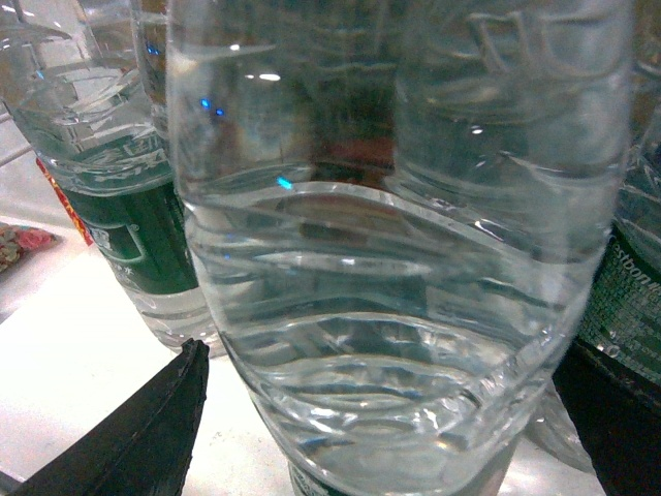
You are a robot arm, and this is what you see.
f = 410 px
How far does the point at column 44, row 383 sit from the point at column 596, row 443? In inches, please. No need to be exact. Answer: 10
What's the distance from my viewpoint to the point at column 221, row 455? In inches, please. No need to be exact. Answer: 8
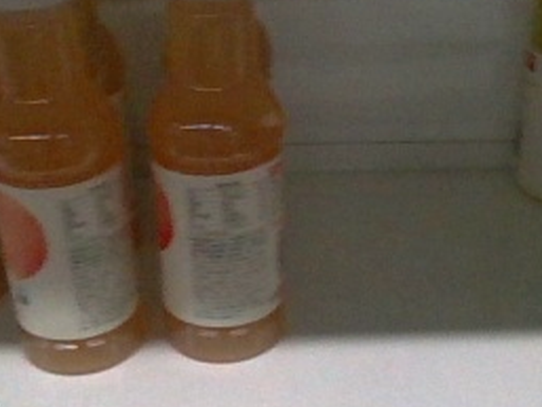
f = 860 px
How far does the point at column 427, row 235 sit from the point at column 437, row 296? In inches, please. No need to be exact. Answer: 3
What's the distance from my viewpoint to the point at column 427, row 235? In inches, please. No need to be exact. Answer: 21
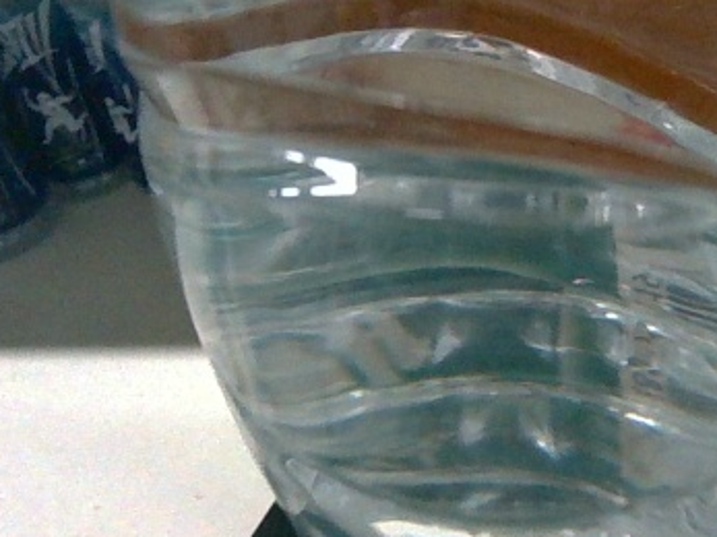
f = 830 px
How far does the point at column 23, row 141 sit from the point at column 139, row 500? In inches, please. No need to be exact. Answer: 10
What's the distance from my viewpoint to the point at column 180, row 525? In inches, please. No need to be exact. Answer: 14
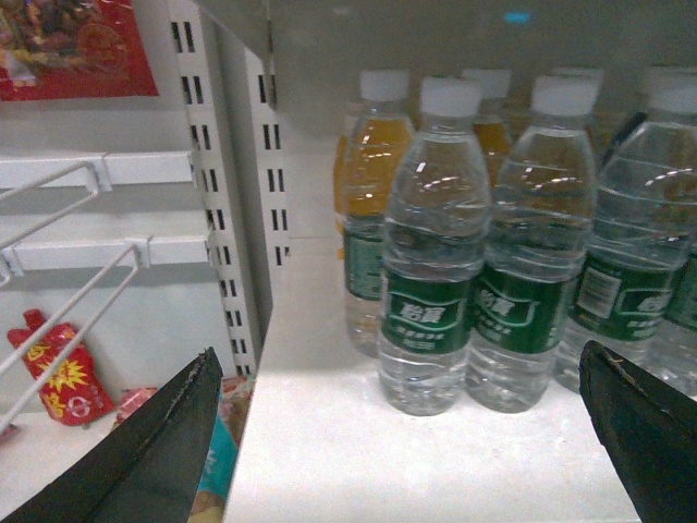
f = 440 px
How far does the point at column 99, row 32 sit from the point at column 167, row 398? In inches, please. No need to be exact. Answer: 16
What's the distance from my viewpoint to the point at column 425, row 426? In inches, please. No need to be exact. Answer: 12
